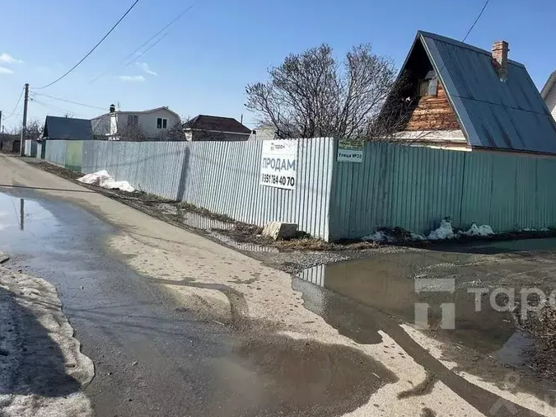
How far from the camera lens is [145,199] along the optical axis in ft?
58.1

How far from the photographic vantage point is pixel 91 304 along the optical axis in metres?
5.76

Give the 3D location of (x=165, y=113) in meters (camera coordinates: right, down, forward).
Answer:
(-16.65, -14.14, 73.52)

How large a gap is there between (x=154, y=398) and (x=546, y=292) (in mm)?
5602

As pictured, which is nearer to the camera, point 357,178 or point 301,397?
point 301,397

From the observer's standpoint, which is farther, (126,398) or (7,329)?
(7,329)

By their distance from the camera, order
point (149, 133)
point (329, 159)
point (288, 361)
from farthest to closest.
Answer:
point (149, 133)
point (329, 159)
point (288, 361)

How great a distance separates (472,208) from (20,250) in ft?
31.4

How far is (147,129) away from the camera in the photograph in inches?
2692

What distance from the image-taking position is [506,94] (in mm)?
18834

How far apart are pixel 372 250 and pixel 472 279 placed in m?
2.26

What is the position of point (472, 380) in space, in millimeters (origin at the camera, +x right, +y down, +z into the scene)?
(1595, 1401, 4130)

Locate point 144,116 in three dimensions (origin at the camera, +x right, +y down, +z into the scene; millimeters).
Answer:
(-19060, -13216, 71275)

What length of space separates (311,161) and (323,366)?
6351 mm

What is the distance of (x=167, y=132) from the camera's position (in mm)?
58811

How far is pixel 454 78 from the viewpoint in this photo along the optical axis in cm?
1694

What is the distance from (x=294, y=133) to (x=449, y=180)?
33.1 feet

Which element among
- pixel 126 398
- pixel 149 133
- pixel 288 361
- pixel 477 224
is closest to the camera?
pixel 126 398

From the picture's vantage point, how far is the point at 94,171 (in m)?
28.5

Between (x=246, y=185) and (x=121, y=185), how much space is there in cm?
1099

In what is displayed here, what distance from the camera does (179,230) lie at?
448 inches

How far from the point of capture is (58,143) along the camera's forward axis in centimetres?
4116
